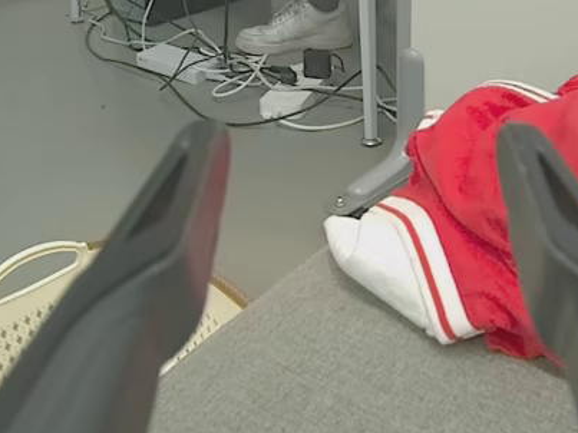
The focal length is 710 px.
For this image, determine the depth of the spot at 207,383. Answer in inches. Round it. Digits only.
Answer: 13
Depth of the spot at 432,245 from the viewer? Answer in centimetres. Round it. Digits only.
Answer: 35
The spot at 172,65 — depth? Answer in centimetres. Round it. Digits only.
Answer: 183
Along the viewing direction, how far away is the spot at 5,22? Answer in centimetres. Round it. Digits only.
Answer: 240
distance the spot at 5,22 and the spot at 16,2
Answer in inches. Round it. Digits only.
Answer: 10
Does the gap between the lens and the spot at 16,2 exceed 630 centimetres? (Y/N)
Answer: N
